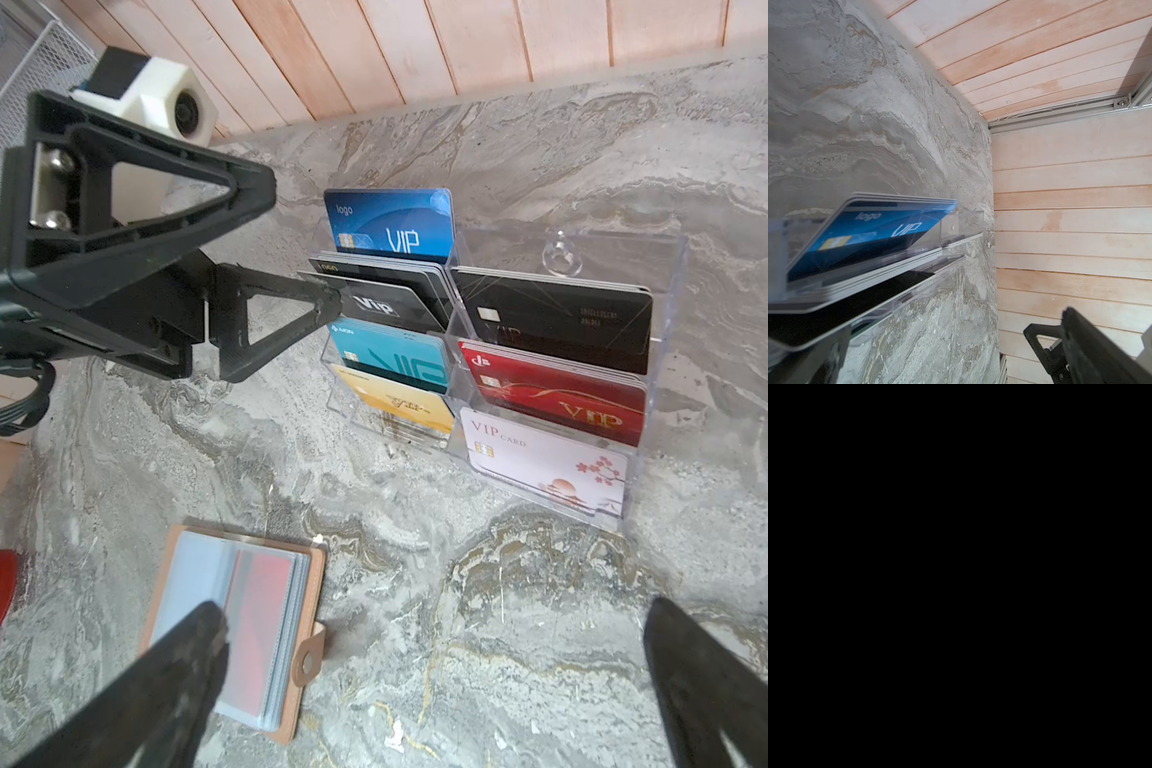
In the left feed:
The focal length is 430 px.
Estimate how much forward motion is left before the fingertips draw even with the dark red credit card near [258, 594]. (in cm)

14.1 cm.

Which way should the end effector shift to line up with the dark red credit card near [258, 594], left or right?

Left.

